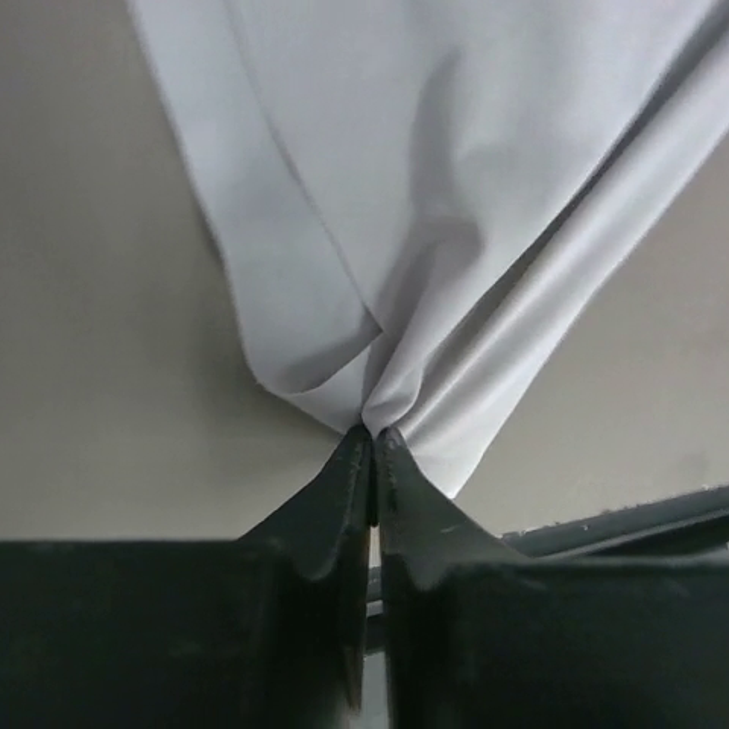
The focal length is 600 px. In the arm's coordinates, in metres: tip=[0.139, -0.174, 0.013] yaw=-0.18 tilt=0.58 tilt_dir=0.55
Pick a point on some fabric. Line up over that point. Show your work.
Fabric: pixel (424, 175)
Where the gripper would land: (364, 431)
Error right in the picture ≈ 0.015 m
Error up in the picture ≈ 0.063 m
Picture right, in the arm's axes = (cos(yaw), sin(yaw)) = (cos(-0.18), sin(-0.18)) = (0.984, -0.179)
Picture up, in the arm's axes = (-sin(yaw), cos(yaw)) = (0.179, 0.984)
Move = error right × picture right + error up × picture up = 0.015 × (0.984, -0.179) + 0.063 × (0.179, 0.984) = (0.026, 0.059) m
Target = tip + move = (0.139, -0.174) + (0.026, 0.059) = (0.165, -0.115) m
Length of the move = √(0.026² + 0.059²) = 0.064 m
Lined up to begin with (within 0.02 m)? 0.064 ≥ 0.02, so no
